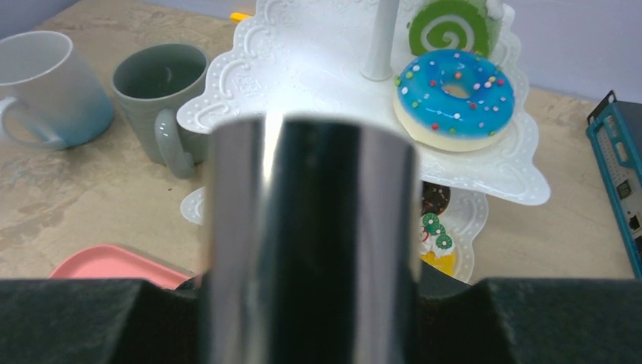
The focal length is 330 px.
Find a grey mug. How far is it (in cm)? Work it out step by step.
Position in the image: (159, 75)
Opposite edges: (158, 162), (160, 45)
Size in pixels = √((160 - 158)² + (162 - 45)²) = 117 px
True size ≈ 11.8 cm
Distance from the camera = focal length × true size / size in pixels = 330 × 11.8 / 117 = 33.3 cm
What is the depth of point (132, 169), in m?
0.342
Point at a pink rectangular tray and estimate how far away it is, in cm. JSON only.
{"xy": [105, 261], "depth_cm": 28.2}
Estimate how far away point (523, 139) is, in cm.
18.5
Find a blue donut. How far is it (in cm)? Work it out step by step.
Position in the image: (471, 117)
Opposite edges: (397, 94), (513, 94)
Size in pixels = 513 - 397 = 116 px
True size ≈ 6.2 cm
Distance from the camera = focal length × true size / size in pixels = 330 × 6.2 / 116 = 17.6 cm
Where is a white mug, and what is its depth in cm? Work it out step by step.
Position in the image: (54, 98)
Opposite edges: (56, 32), (56, 149)
Size in pixels = 149 - 32 = 117 px
True size ≈ 11.9 cm
Distance from the camera = focal length × true size / size in pixels = 330 × 11.9 / 117 = 33.6 cm
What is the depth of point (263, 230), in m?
0.067
